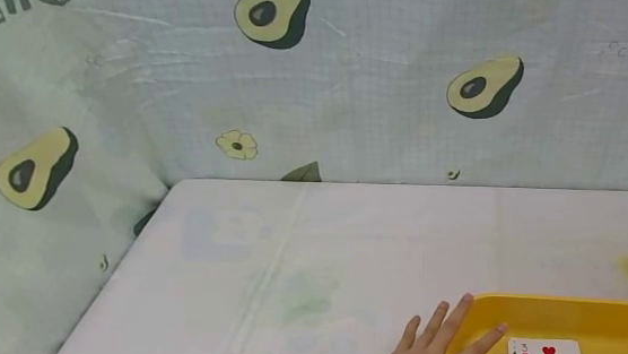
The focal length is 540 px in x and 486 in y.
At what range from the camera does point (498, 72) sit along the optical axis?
621 mm

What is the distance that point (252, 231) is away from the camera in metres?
0.734

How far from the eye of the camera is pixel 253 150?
2.590 ft

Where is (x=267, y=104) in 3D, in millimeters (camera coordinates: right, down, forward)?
(-57, -104, 735)

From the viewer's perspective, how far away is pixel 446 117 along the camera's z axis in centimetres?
68.0

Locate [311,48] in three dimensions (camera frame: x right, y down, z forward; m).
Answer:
(-0.001, -0.170, 0.663)

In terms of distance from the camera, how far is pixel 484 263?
0.633 meters

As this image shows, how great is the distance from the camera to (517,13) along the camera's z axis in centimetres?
56.6

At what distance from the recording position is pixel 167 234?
29.59 inches

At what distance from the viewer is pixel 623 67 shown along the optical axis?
0.578m

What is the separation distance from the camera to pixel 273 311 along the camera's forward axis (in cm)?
63.0

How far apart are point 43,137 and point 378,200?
0.386 meters

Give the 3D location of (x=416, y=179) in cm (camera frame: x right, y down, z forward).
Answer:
(14.5, 0.4, 76.6)
